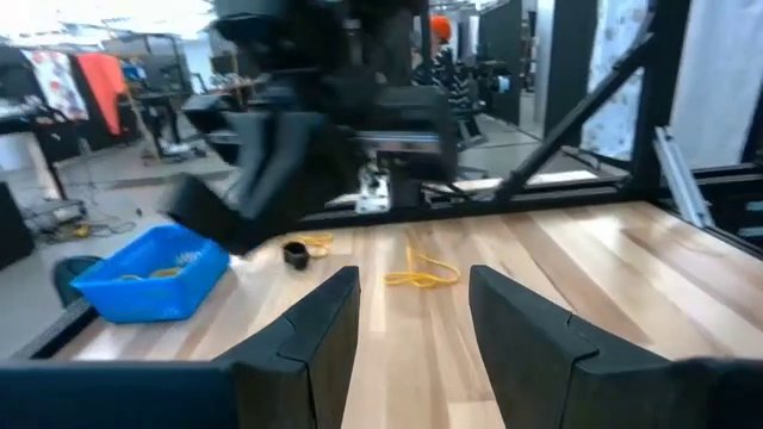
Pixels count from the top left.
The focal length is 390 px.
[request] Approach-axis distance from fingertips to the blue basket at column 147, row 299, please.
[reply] Roughly 238 mm.
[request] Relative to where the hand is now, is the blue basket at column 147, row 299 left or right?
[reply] I'd say left.
